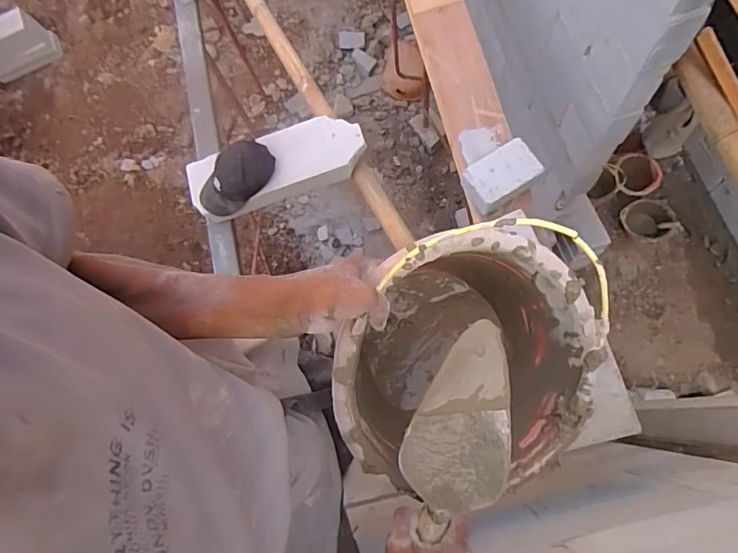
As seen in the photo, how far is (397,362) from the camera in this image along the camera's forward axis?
2.234ft

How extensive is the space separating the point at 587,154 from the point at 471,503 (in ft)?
6.60

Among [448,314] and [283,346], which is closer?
[283,346]

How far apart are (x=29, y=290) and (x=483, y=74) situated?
1.71 m

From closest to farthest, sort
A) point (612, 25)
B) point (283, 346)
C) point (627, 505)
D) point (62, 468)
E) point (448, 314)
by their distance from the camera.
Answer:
1. point (62, 468)
2. point (283, 346)
3. point (448, 314)
4. point (627, 505)
5. point (612, 25)

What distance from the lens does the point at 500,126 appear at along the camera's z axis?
1.62m

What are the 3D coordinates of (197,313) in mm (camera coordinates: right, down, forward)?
(-147, 31, 415)

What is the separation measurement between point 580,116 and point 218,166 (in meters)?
1.51

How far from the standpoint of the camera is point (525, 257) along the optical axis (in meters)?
0.51

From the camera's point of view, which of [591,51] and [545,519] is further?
[591,51]

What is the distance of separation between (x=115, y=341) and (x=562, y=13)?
6.936 ft

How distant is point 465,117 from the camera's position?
1.66 meters

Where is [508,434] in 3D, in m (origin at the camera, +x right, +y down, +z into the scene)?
(0.118, 0.133, 0.409)

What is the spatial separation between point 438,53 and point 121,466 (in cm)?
183.4

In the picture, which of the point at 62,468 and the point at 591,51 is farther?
the point at 591,51

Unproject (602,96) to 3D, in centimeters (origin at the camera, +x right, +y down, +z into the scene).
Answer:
(78.4, -60.5, 161.9)

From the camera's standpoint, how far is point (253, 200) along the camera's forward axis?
1.70 metres

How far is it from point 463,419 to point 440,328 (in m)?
0.28

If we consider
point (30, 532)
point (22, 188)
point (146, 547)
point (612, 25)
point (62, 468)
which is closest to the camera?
point (30, 532)

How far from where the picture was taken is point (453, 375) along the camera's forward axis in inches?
16.46

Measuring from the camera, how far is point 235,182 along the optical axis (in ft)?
5.26

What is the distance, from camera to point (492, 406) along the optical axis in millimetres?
411

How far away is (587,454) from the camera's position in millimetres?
2166
